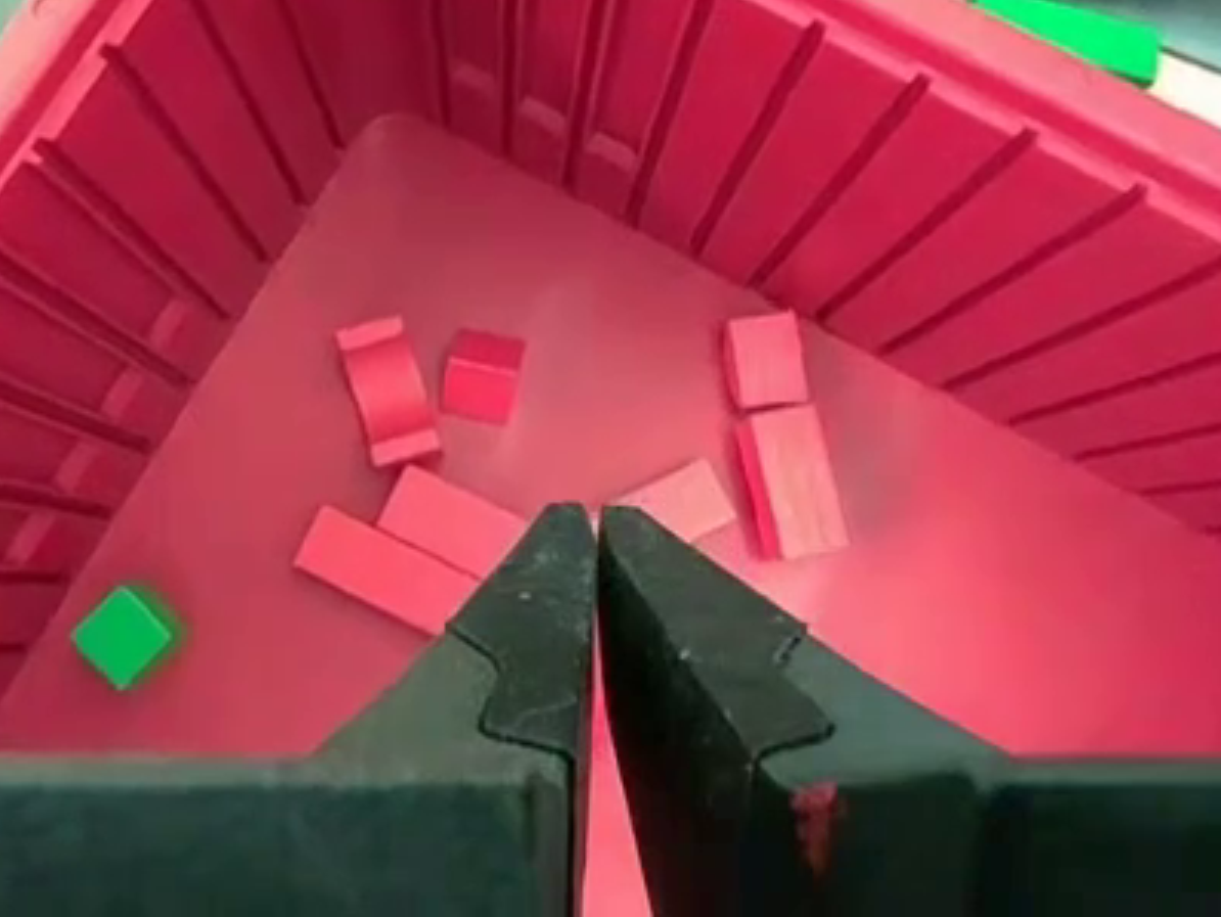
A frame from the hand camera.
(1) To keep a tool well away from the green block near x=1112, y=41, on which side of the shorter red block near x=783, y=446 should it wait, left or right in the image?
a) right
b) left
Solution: b) left
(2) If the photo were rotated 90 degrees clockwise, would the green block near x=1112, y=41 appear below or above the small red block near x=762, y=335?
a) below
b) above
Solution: a) below
